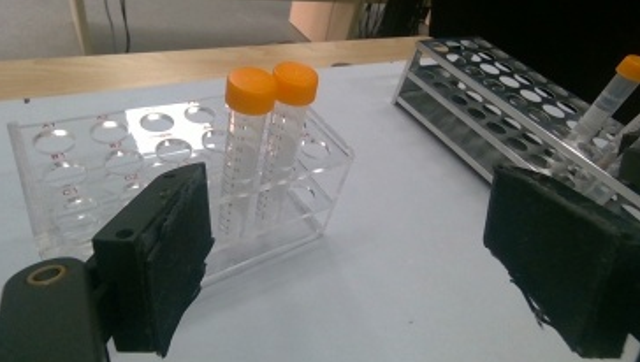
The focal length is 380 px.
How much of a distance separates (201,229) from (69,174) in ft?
0.371

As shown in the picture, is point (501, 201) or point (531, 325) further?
point (531, 325)

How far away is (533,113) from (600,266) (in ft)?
0.938

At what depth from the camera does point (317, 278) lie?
23.8 centimetres

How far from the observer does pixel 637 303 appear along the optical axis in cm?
6.6

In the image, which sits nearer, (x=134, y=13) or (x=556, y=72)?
(x=556, y=72)

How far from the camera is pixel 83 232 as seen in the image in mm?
145

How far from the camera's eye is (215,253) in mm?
222

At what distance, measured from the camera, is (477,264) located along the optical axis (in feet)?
0.915

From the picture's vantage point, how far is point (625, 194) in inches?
10.25

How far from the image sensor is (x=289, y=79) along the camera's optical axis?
164 millimetres

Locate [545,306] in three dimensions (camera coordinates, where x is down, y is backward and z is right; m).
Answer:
(0.026, -0.080, 0.047)

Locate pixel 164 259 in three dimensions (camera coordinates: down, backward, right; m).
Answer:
(0.014, -0.068, -0.028)

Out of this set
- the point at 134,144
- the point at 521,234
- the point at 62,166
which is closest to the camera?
the point at 521,234

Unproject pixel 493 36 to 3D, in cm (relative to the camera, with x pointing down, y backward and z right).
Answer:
(-45.8, -121.5, 54.6)

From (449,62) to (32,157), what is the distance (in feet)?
1.069

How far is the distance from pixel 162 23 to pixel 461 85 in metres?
1.917

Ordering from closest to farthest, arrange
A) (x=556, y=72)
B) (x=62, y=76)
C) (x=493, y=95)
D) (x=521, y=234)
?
(x=521, y=234) → (x=493, y=95) → (x=62, y=76) → (x=556, y=72)

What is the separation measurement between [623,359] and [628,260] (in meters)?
0.253

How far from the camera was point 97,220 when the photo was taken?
150 millimetres

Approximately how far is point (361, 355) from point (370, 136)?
211 millimetres

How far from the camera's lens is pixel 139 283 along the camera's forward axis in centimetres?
6.3

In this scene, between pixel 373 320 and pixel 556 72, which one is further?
pixel 556 72
